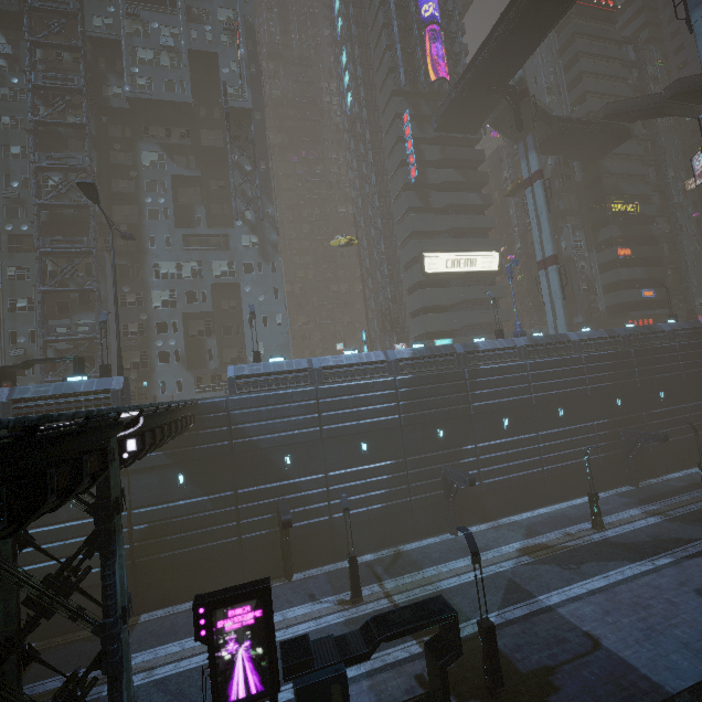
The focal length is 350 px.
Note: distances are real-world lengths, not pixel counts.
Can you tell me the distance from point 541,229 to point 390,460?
2921 cm

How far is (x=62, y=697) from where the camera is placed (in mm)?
9483

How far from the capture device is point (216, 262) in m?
37.9

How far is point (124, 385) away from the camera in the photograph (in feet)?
74.2

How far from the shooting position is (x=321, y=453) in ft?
80.7

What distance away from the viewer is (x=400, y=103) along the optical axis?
43137 mm

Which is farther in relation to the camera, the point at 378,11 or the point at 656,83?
the point at 656,83

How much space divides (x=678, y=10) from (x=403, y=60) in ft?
185

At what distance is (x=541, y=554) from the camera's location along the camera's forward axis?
865 inches

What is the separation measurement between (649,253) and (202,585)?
63.8 meters

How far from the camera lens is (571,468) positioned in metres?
29.8

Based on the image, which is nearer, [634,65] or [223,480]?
[223,480]

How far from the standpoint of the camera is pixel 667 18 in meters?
62.1

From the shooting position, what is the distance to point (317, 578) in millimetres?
22231

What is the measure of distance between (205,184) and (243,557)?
4051 cm

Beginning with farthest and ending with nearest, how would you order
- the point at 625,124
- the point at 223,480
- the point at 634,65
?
the point at 634,65 → the point at 625,124 → the point at 223,480

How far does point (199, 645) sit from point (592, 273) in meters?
58.4

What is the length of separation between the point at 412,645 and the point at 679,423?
34.2 meters

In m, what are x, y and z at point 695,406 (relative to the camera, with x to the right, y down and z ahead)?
(33.65, 5.43, 34.59)

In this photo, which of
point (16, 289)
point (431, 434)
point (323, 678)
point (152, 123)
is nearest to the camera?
point (323, 678)

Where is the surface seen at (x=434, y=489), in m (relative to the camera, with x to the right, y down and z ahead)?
(6.19, 10.30, 26.31)

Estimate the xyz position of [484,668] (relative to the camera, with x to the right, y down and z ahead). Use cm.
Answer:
(497, 1186, 1322)
